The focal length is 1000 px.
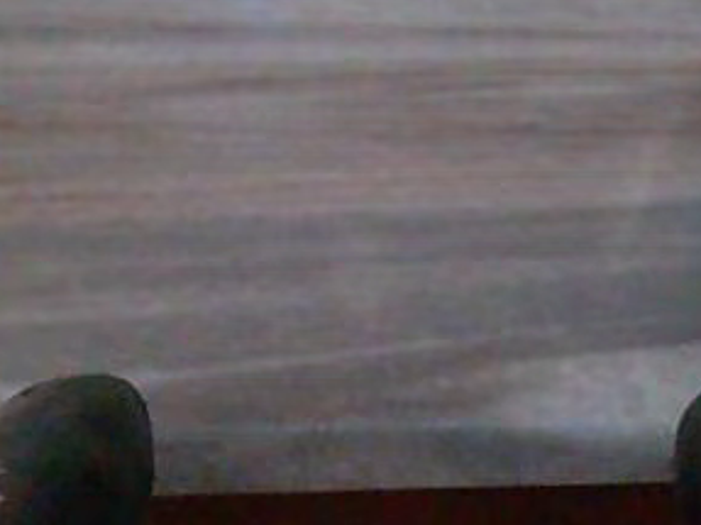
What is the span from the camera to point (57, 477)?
78mm

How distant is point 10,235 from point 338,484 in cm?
9.2

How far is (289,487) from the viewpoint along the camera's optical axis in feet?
0.502

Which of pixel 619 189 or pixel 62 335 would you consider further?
pixel 619 189

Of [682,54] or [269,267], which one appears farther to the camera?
[682,54]

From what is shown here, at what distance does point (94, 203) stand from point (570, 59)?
0.546ft

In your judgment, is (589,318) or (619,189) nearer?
(589,318)

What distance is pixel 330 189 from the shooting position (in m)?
0.231

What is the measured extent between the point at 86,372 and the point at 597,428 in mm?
87

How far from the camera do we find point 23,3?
32.5 cm

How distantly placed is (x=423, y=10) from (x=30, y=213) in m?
0.180

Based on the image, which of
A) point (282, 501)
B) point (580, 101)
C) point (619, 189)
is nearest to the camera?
point (282, 501)

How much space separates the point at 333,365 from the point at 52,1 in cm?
20.6

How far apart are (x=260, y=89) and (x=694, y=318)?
136 mm

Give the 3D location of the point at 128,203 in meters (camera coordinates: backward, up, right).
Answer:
(-0.219, 0.012, -0.048)

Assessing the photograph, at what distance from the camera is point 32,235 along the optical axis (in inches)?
8.06

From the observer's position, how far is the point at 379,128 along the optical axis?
262 millimetres

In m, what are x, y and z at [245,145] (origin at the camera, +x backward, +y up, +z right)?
(-0.247, 0.028, -0.026)

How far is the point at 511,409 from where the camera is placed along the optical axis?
0.560 feet

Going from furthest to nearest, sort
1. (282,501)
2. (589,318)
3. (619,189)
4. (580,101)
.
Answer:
1. (580,101)
2. (619,189)
3. (589,318)
4. (282,501)

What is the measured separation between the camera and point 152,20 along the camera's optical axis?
0.320 meters

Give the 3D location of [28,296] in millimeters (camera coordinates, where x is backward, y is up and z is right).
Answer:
(-186, -6, -60)

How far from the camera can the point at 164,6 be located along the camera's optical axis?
0.333m
